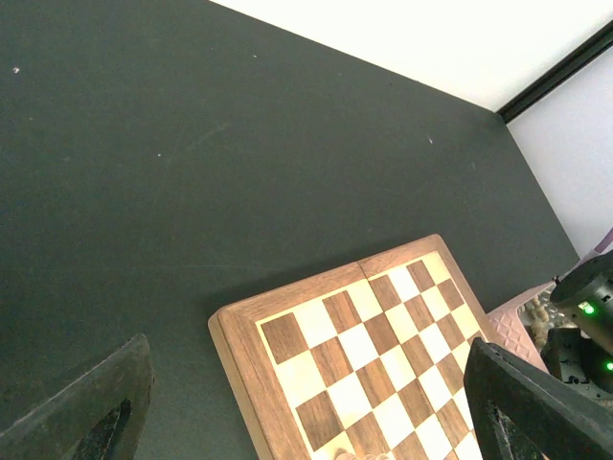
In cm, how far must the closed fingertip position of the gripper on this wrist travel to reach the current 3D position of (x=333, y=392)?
20.0

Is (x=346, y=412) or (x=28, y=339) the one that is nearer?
(x=28, y=339)

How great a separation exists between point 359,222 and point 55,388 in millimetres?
367

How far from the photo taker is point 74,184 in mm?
274

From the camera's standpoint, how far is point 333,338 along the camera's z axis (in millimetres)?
297

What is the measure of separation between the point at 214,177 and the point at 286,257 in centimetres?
9.9

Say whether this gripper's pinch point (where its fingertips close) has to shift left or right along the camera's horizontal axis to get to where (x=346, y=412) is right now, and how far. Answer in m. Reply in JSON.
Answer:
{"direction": "right", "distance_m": 0.027}

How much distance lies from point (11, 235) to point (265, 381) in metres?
0.191

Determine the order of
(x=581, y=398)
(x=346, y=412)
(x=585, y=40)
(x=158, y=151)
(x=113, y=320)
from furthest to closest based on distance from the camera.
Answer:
(x=585, y=40)
(x=158, y=151)
(x=346, y=412)
(x=113, y=320)
(x=581, y=398)

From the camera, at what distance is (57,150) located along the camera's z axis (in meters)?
0.280

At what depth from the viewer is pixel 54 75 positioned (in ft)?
1.010

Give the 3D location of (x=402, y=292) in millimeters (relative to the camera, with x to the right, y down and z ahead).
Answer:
(91, 58, 361)

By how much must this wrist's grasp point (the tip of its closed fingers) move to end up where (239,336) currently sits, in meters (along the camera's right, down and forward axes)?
(-0.048, 0.039, 0.163)

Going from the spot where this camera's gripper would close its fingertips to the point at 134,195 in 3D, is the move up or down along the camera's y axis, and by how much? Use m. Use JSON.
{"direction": "up", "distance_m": 0.062}

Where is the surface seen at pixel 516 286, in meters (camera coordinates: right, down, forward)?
(0.294, 0.075, 0.525)

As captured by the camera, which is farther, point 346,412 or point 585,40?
point 585,40

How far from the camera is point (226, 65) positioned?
1.397 feet

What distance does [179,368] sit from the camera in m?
0.253

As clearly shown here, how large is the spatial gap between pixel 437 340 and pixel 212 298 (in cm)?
21.4

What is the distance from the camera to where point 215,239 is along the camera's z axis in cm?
31.4

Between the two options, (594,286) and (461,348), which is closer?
(594,286)

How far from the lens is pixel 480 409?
87 millimetres

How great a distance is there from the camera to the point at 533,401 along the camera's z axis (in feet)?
0.219

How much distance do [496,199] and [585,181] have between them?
0.860 ft

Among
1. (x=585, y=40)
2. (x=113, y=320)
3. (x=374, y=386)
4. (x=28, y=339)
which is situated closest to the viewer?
(x=28, y=339)

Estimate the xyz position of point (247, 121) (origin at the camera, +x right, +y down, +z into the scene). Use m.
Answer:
(-0.065, -0.119, 0.401)

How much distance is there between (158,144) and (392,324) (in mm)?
262
